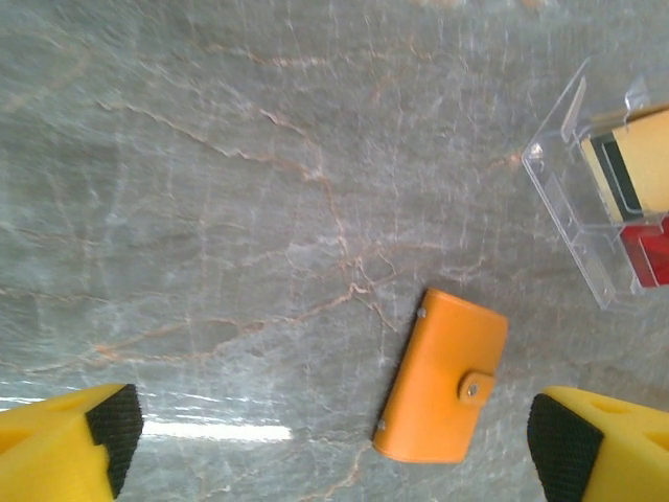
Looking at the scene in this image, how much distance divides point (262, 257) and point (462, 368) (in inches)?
6.00

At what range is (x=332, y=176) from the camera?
0.21 meters

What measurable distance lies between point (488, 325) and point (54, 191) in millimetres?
249

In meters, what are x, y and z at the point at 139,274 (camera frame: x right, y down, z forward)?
(-0.080, 0.009, 0.172)

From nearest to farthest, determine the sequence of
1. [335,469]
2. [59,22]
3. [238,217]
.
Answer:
[59,22] → [238,217] → [335,469]

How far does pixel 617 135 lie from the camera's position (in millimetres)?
264

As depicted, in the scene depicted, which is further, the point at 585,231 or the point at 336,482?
the point at 585,231

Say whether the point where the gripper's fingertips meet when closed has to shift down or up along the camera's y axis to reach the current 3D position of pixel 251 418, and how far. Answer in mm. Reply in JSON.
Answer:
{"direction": "down", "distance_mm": 51}

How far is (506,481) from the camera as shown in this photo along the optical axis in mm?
348

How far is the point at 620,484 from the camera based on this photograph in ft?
0.22

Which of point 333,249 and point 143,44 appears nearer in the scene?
point 143,44

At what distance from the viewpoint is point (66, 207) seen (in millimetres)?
155

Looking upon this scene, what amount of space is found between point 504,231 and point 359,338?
0.441ft

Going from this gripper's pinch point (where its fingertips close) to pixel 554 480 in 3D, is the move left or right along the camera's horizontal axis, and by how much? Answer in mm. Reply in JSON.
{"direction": "right", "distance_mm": 46}

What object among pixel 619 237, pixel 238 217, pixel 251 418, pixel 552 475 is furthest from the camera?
pixel 619 237

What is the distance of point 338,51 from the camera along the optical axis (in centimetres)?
20.1

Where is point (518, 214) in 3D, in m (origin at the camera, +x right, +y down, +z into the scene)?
(0.136, -0.027, 0.294)

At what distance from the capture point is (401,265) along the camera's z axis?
0.25m

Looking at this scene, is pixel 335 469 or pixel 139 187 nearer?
pixel 139 187

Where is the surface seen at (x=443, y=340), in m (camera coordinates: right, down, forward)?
(0.070, 0.054, 0.252)

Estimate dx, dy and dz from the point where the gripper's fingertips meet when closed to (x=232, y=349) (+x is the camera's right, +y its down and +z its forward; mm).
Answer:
(-48, 13, 106)

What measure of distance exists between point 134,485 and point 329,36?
229mm

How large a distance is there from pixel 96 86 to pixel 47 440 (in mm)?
134

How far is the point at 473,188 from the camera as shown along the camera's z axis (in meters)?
0.27

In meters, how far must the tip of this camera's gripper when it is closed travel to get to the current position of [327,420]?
0.16

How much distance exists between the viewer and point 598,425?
0.07 m

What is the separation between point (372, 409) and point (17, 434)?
0.21 m
